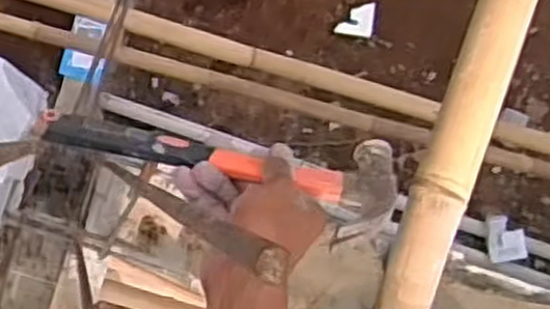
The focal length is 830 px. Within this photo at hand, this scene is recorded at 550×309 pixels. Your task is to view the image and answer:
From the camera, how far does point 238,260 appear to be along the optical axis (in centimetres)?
53.9

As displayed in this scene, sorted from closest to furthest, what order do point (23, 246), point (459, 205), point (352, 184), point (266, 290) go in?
point (266, 290) → point (352, 184) → point (459, 205) → point (23, 246)

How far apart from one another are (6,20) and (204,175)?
1940mm

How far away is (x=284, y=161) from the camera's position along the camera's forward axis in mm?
620

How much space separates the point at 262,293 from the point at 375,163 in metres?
0.191

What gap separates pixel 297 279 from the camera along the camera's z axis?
0.987 m

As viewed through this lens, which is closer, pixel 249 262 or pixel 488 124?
pixel 249 262

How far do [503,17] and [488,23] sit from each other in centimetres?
1.8

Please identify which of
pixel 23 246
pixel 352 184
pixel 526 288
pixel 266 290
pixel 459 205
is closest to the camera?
pixel 266 290

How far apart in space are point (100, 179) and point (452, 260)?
1.936 feet

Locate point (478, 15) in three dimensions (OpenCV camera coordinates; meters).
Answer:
(0.233, -0.160, 1.004)

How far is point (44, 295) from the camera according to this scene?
1344mm

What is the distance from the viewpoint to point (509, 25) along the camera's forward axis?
3.221ft

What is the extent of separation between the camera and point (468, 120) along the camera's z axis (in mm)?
983

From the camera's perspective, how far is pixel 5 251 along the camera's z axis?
4.297ft

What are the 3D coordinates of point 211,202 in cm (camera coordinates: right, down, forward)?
(-4.8, 3.6, 62.3)

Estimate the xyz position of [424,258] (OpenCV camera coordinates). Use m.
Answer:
(0.170, 0.119, 0.968)

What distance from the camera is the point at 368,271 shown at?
0.981 metres

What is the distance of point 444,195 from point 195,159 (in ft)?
1.384

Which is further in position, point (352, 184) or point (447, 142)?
point (447, 142)

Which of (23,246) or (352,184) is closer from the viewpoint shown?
(352,184)

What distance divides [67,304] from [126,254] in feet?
4.326

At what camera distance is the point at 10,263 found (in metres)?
1.325
